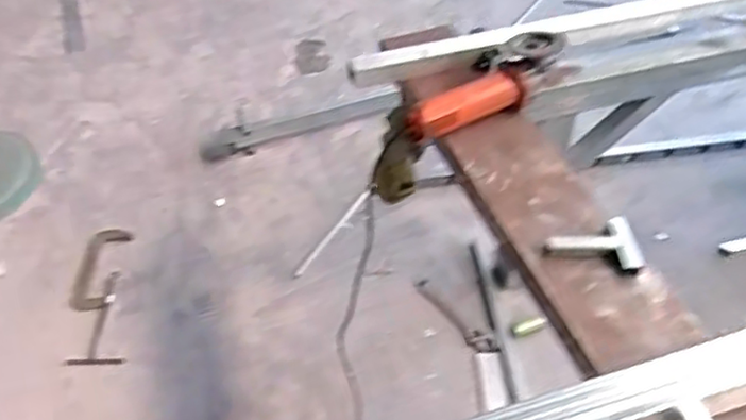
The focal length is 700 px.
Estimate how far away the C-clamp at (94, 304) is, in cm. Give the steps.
Edge pixels: (104, 229), (94, 365)
True size ≈ 33.8 cm
Size in the image = sqrt((104 - 94)^2 + (365 - 229)^2) = 136 px
Distance from the camera = focal length * true size / size in the image = 700 * 33.8 / 136 = 174.0 cm
